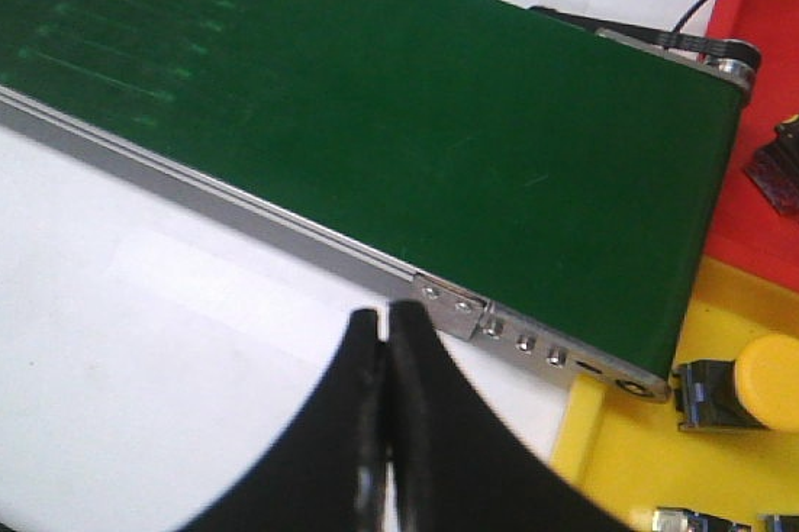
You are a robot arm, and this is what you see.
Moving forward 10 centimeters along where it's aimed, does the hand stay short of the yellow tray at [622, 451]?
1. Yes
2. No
1. Yes
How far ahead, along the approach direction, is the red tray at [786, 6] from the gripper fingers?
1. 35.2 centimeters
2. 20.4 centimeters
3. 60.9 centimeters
1. 35.2 centimeters
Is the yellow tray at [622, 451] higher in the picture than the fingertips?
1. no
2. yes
1. no
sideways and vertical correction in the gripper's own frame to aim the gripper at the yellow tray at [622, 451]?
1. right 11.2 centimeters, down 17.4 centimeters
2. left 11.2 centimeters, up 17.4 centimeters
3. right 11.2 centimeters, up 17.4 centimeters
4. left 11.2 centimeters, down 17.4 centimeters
1. right 11.2 centimeters, down 17.4 centimeters
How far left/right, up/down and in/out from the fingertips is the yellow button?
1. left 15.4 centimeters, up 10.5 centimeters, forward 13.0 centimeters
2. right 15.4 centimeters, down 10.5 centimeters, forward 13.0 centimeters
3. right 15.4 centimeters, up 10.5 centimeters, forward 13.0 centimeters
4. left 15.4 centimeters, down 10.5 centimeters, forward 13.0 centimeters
2. right 15.4 centimeters, down 10.5 centimeters, forward 13.0 centimeters
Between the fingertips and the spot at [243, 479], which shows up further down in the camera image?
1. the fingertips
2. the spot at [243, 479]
2. the spot at [243, 479]
